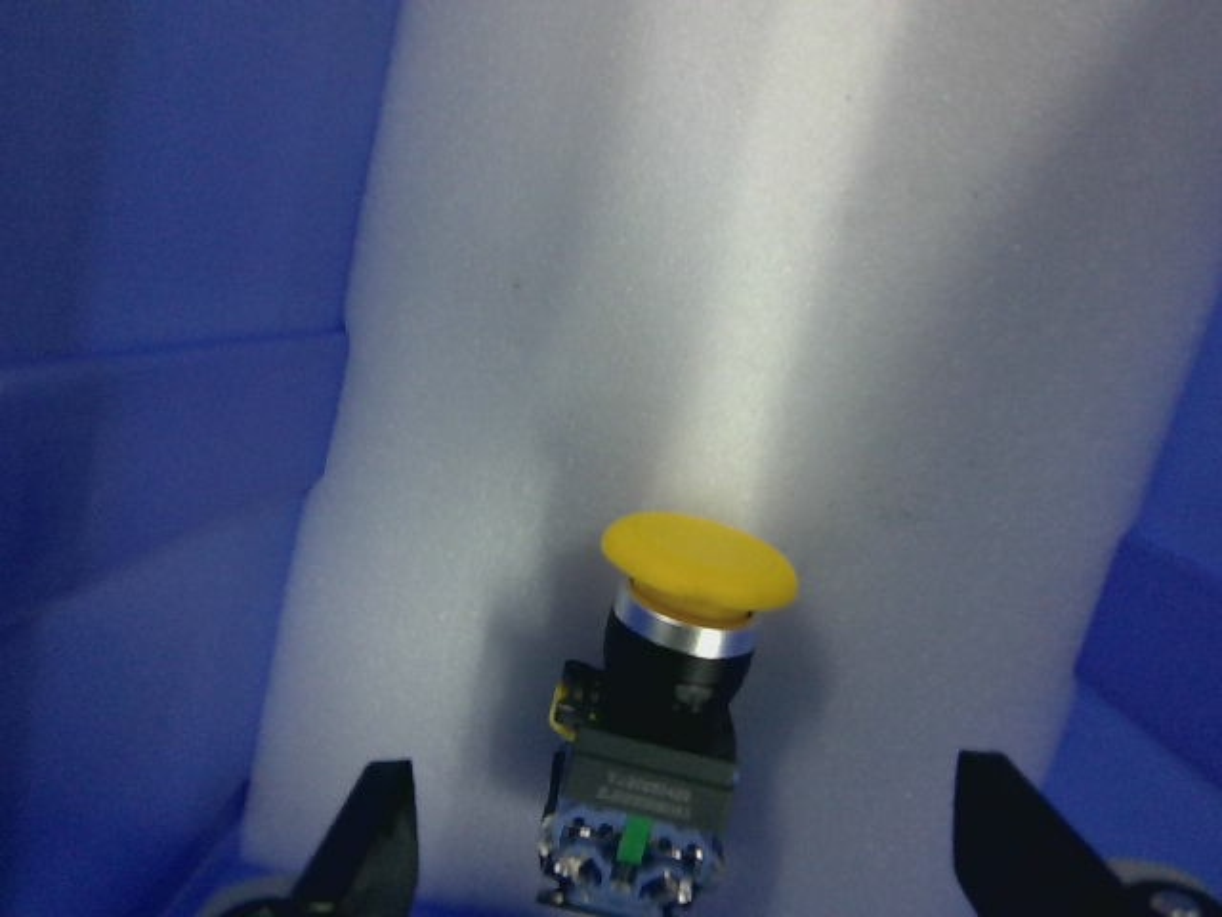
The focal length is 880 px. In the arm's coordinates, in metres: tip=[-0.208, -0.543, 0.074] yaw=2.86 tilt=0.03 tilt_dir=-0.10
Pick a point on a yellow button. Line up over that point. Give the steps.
Yellow button: pixel (697, 572)
Going straight down, the gripper lands at: (679, 756)
Error right in the image ≈ 0.004 m
Error up in the image ≈ 0.034 m
Image right, in the arm's axes = (cos(yaw), sin(yaw)) = (cos(2.86), sin(2.86)) = (-0.961, 0.278)
Image up, in the arm's axes = (-sin(yaw), cos(yaw)) = (-0.278, -0.961)
Move = error right × image right + error up × image up = 0.004 × (-0.961, 0.278) + 0.034 × (-0.278, -0.961) = (-0.013, -0.032) m
Target = tip + move = (-0.208, -0.543) + (-0.013, -0.032) = (-0.221, -0.575) m
Length of the move = √((-0.013)² + (-0.032)²) = 0.035 m
Already lined up (within 0.02 m)? 0.035 ≥ 0.02, so no
